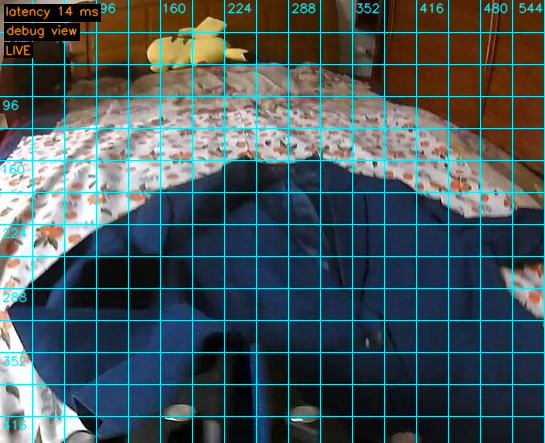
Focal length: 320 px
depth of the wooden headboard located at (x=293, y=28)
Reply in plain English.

Seen from the camera, the wooden headboard located at (x=293, y=28) lies at a depth of 5.3ft.

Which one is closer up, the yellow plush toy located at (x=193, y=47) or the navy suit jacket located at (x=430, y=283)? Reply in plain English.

Between the yellow plush toy located at (x=193, y=47) and the navy suit jacket located at (x=430, y=283), the one that comes first in depth is the navy suit jacket.

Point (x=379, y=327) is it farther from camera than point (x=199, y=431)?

Yes

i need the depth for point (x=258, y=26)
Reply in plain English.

Seen from the camera, point (x=258, y=26) lies at a depth of 5.1ft.

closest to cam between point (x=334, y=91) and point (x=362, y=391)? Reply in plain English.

Point (x=334, y=91) and point (x=362, y=391) differ in depth, and the closer of them is point (x=362, y=391).

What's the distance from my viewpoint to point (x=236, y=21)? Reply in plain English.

Point (x=236, y=21) is at a depth of 5.0ft.

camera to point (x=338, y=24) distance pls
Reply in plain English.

The distance from the camera to point (x=338, y=24) comes out to 5.7ft.

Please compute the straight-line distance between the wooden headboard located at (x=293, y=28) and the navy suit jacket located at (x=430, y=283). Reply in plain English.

Taking depth into account, the wooden headboard located at (x=293, y=28) and the navy suit jacket located at (x=430, y=283) are 5.7ft apart.

